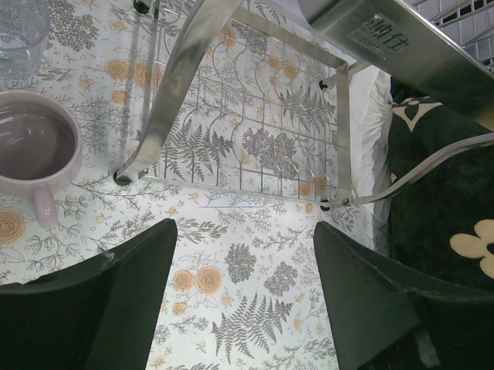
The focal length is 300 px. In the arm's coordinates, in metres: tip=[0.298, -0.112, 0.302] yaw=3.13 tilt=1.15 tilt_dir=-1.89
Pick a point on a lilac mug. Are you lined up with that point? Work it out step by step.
Lilac mug: pixel (40, 132)
Going straight down, the gripper lands at: (118, 235)
Offset right in the image ≈ -0.097 m
Offset up in the image ≈ 0.118 m
Image right, in the arm's axes = (cos(yaw), sin(yaw)) = (cos(3.13), sin(3.13)) = (-1.000, 0.012)
Image up, in the arm's axes = (-sin(yaw), cos(yaw)) = (-0.012, -1.000)
Move = offset right × image right + offset up × image up = -0.097 × (-1.000, 0.012) + 0.118 × (-0.012, -1.000) = (0.096, -0.119) m
Target = tip + move = (0.298, -0.112) + (0.096, -0.119) = (0.394, -0.231) m
Length of the move = √(0.096² + (-0.119)²) = 0.153 m
Lined up (within 0.02 m)? 0.153 ≥ 0.02, so no
